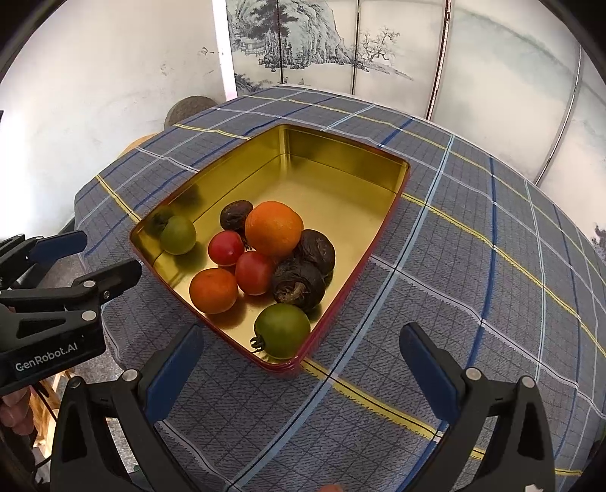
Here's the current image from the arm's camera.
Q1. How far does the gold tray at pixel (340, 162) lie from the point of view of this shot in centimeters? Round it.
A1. 27

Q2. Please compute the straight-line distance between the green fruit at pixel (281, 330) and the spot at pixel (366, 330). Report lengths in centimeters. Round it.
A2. 7

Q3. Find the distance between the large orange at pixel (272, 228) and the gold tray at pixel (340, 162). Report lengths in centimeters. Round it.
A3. 16

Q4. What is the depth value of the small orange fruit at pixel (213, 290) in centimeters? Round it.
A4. 15

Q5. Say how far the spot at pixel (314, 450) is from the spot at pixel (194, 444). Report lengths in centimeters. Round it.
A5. 8

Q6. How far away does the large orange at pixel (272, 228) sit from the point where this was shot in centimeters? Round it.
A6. 16

